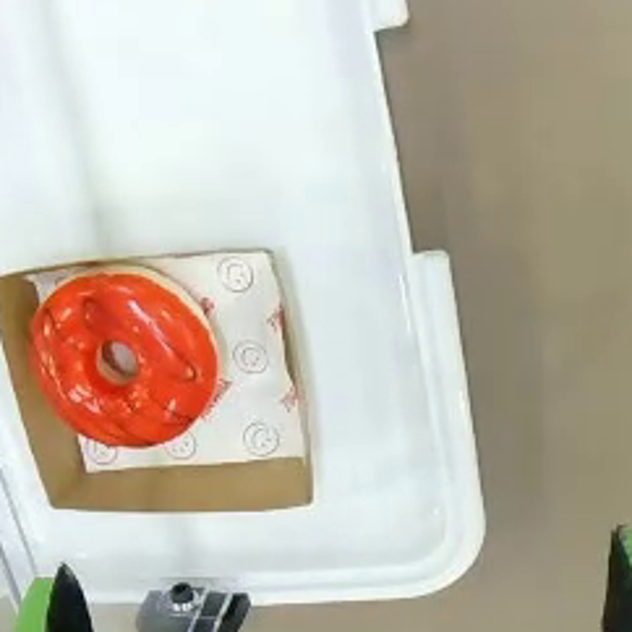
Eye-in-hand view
Query: width of the red-glazed donut, in metres? Round it. Digits only.
Result: 0.08
